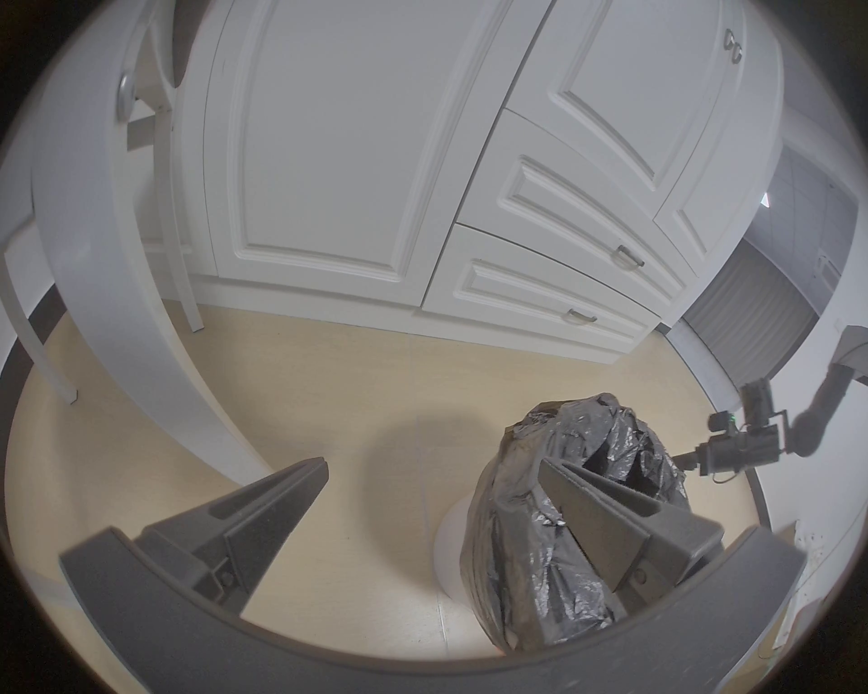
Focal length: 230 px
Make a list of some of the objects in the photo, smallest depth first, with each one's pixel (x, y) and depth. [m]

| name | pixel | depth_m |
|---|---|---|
| white cabinet | [529, 189] | 0.305 |
| white cabinet | [479, 276] | 0.422 |

